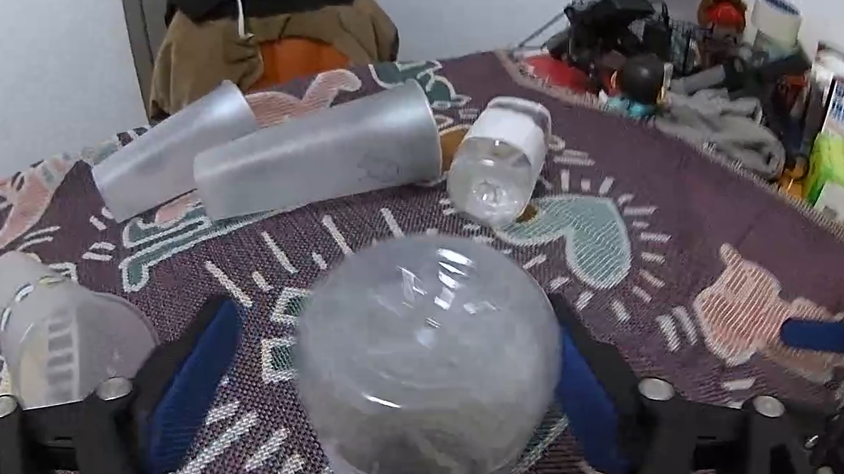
As the crow flies, the frosted plastic cup @ (372,142) to the purple patterned cloth @ (681,261) is 245 mm.
Taking its longest dimension, the frosted plastic cup @ (372,142) measures about 182 mm.
The frosted plastic cup @ (372,142) measures 66 mm across.
